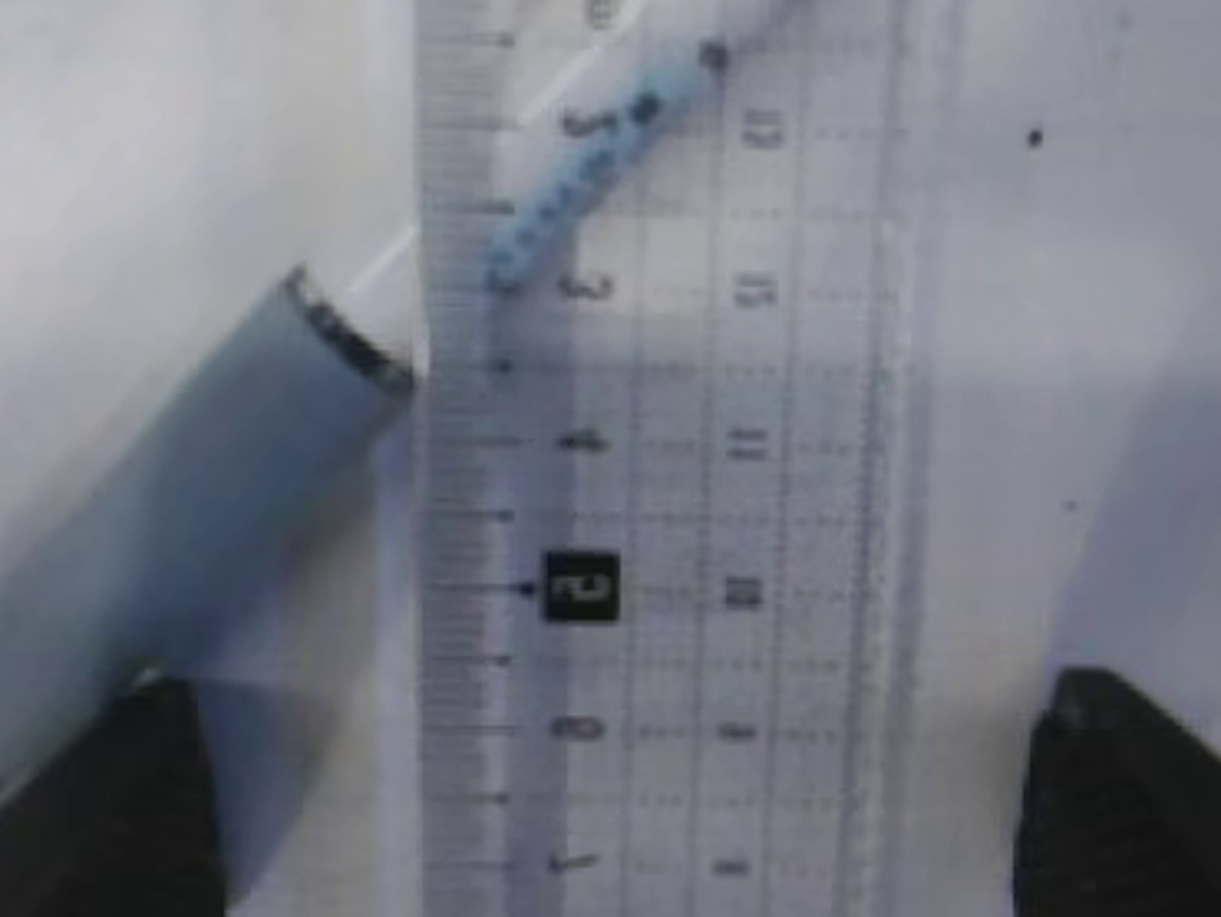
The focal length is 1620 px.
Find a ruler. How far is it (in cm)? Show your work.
Location: (668, 437)
Edge pixels: (424, 446), (909, 446)
Size in the image = 909 - 424 = 485 px
Actual size ≈ 3.5 cm
Depth = focal length × actual size / size in the image = 1620 × 3.5 / 485 = 11.7 cm
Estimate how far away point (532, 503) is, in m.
0.11
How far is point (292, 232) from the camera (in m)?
0.11
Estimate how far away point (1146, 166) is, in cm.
11.3
